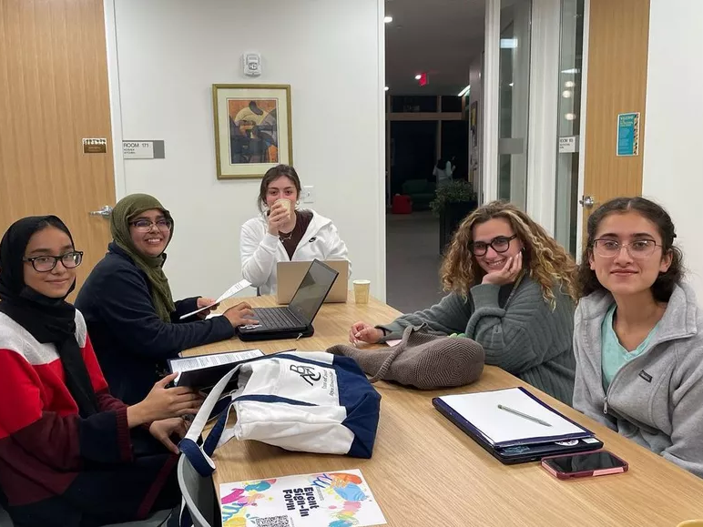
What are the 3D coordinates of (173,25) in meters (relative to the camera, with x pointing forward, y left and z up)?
(4.15, 1.15, 1.55)

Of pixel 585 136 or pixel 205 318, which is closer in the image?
pixel 205 318

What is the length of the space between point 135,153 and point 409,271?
3.73m

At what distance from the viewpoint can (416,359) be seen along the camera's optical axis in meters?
1.69

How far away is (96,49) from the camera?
13.2 ft

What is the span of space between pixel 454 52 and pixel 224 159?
5.35 meters

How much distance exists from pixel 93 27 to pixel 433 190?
38.3 feet

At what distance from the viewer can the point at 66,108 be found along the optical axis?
4.01m

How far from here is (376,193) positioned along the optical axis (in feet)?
15.2

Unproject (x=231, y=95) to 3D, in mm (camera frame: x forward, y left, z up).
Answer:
(4309, 805, 1132)

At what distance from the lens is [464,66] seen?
33.1 ft

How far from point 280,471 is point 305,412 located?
0.40 feet

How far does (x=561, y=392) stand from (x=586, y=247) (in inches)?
18.5

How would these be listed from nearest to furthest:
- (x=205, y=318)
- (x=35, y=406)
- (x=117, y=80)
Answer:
1. (x=35, y=406)
2. (x=205, y=318)
3. (x=117, y=80)

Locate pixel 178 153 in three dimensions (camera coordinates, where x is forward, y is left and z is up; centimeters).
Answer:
(426, 115, 73)

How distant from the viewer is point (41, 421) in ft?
4.69

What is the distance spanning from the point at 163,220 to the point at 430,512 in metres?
1.52

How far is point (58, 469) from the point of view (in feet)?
4.86

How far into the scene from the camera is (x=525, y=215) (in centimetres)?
205

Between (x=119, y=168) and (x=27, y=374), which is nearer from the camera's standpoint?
(x=27, y=374)

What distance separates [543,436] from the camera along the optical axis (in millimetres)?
1343

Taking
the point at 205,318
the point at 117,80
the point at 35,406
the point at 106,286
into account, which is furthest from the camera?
the point at 117,80
